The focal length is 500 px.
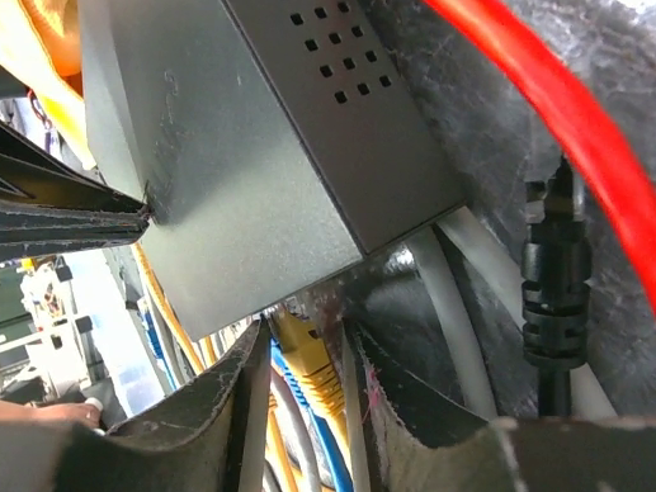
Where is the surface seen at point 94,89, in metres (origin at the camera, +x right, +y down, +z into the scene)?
(-0.079, -0.053, 0.166)

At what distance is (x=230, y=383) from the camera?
9.4 cm

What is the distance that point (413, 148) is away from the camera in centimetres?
9.2

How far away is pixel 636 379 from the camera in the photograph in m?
0.083

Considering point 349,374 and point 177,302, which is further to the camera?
point 177,302

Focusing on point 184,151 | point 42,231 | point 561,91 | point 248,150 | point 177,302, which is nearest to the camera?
point 561,91

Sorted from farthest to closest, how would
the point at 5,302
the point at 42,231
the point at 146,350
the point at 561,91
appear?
the point at 5,302
the point at 146,350
the point at 42,231
the point at 561,91

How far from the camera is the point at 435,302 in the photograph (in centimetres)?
10.9

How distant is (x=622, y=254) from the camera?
79mm

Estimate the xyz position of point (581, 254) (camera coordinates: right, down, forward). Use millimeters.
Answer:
(40, 1, 79)

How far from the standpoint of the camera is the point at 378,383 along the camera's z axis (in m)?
0.094

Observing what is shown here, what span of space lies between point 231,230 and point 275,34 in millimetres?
49

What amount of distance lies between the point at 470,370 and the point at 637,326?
36 mm

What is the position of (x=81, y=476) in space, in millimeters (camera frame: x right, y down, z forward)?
(-19, 17, 36)

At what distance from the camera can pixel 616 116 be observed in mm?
75

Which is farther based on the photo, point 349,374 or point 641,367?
point 349,374

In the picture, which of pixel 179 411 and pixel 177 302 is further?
pixel 177 302

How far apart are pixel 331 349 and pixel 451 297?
64 mm

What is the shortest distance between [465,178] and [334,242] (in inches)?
1.33

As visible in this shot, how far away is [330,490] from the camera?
0.656 ft

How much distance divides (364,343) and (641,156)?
7.1cm

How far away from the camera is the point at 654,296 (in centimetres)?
6.3

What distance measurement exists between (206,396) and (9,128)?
0.135m
